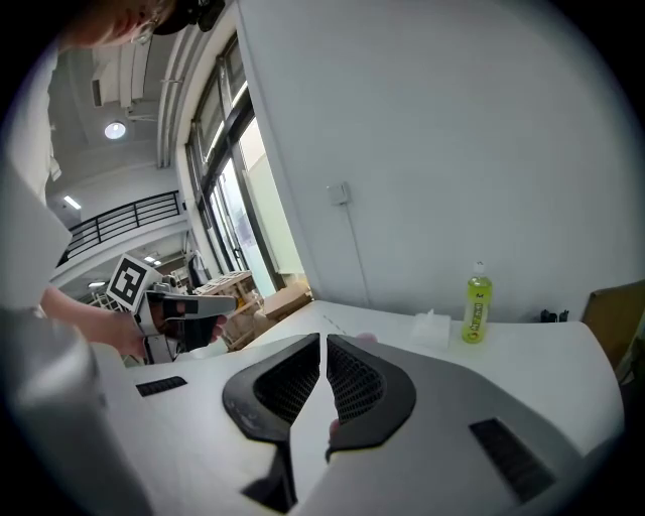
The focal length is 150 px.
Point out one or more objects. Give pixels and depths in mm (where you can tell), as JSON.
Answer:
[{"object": "pink cup", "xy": [368, 338]}, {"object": "small white pack", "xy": [432, 328], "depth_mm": 338}, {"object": "green bottle", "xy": [476, 303]}]

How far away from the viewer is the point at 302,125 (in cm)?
59.0

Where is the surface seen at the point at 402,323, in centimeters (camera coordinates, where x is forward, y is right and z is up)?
(46.7, 27.1, -21.7)

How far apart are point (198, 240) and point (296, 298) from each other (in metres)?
3.78

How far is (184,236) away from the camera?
361.5 centimetres

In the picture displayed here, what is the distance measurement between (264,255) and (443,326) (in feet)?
5.63

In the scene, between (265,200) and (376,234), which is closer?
(376,234)

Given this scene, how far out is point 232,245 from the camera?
2257mm

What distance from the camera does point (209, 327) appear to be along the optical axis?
7.68 inches

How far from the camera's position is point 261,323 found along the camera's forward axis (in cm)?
90.0

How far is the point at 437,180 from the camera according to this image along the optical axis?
0.39 meters

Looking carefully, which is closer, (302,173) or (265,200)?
(302,173)

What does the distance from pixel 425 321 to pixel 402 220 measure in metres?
0.35

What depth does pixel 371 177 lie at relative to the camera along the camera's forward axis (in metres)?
0.52

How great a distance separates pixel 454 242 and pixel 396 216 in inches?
8.67

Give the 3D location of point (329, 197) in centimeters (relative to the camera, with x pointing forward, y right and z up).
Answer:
(65.6, 2.5, 28.1)

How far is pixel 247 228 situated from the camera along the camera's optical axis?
181.0 centimetres

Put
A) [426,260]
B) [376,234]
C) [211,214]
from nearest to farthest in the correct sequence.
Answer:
[426,260] < [376,234] < [211,214]
